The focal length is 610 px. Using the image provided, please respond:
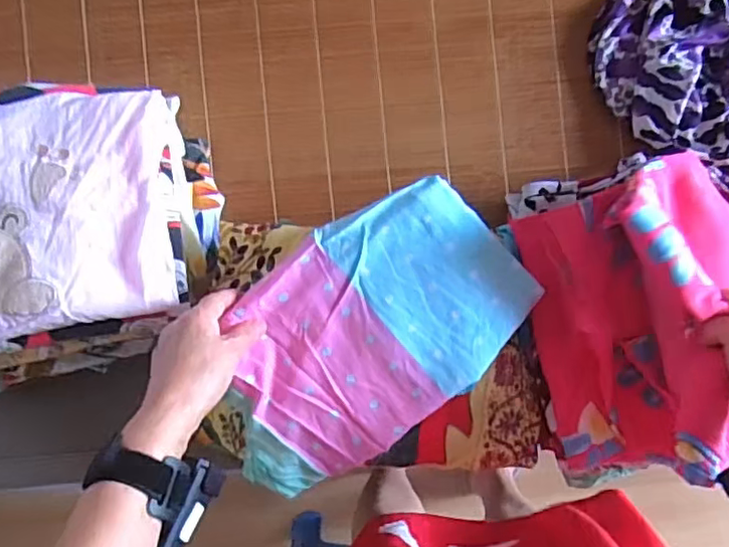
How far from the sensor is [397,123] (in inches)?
25.24

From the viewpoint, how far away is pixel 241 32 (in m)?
0.654

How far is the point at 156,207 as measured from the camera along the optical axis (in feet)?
1.783

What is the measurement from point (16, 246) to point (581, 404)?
1.628 feet

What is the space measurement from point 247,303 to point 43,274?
0.535 feet

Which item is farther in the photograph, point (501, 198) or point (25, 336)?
point (501, 198)

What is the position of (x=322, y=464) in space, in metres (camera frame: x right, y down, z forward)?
(-0.037, 0.167, 0.542)

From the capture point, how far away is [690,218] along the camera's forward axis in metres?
0.528

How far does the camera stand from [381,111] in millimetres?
642

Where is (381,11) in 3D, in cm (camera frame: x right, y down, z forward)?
(1.8, -27.5, 64.6)

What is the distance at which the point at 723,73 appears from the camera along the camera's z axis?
61.5cm

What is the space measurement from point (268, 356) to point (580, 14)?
0.472 m

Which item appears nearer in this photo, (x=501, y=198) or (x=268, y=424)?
(x=268, y=424)

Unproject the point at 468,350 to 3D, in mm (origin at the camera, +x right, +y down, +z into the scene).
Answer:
(87, 65, 510)

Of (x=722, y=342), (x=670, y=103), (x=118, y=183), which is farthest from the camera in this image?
(x=670, y=103)

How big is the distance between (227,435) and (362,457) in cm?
13.6

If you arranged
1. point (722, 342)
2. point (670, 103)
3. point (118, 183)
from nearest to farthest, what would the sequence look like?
point (722, 342) → point (118, 183) → point (670, 103)

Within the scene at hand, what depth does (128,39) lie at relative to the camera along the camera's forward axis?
66.2cm

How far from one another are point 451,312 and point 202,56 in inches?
15.10

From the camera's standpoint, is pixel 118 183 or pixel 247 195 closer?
pixel 118 183

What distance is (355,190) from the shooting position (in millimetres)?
642

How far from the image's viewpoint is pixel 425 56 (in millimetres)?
642

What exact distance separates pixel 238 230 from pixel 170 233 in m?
0.058
